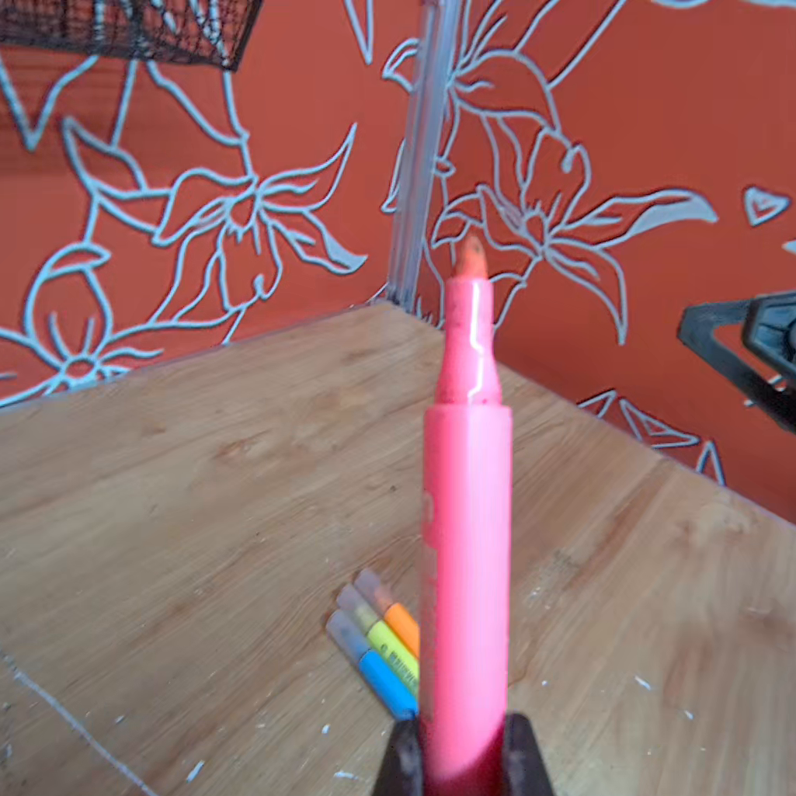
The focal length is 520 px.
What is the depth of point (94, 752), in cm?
27.3
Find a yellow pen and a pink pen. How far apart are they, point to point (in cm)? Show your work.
Yellow pen: at (385, 642), depth ≈ 34.2 cm
Pink pen: at (467, 422), depth ≈ 8.5 cm
Difference across the image ≈ 13.1 cm
Depth difference = 34.2 - 8.5 = 25.7 cm
Straight-line distance = √(difference across the image² + depth difference²) = √(13.1² + 25.7²) = 28.8 cm
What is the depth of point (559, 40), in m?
0.60
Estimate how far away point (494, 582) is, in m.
0.09
